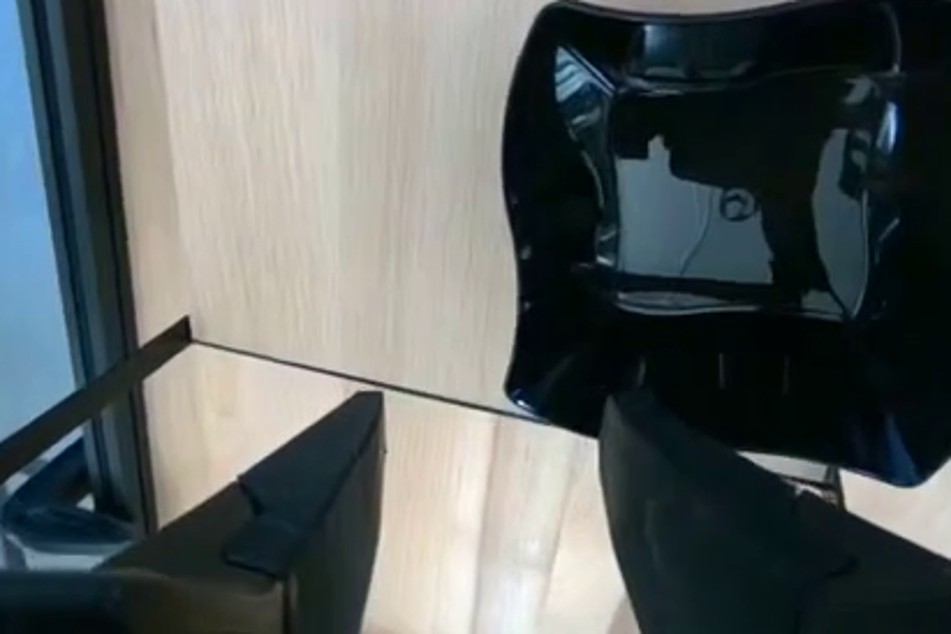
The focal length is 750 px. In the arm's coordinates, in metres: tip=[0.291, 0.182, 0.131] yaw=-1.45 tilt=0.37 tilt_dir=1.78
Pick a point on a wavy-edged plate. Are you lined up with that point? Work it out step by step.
Wavy-edged plate: at (790, 218)
Going straight down, the gripper lands at: (607, 232)
Error right in the image: about 0.043 m
Error up in the image: about 0.008 m
Image right, in the arm's axes = (cos(yaw), sin(yaw)) = (cos(-1.45), sin(-1.45)) = (0.121, -0.993)
Image up, in the arm's axes = (-sin(yaw), cos(yaw)) = (0.993, 0.121)
Move = error right * image right + error up * image up = 0.043 * (0.121, -0.993) + 0.008 * (0.993, 0.121) = (0.013, -0.042) m
New position = tip + move = (0.291, 0.182) + (0.013, -0.042) = (0.304, 0.140) m
Length of the move = sqrt(0.013^2 + (-0.042)^2) = 0.044 m
Lined up (within 0.02 m)? 0.044 >= 0.02, so no
